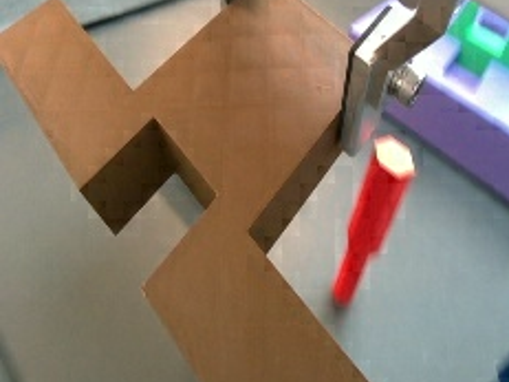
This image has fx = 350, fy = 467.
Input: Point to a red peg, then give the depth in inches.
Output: x=371, y=219, 7.7 in
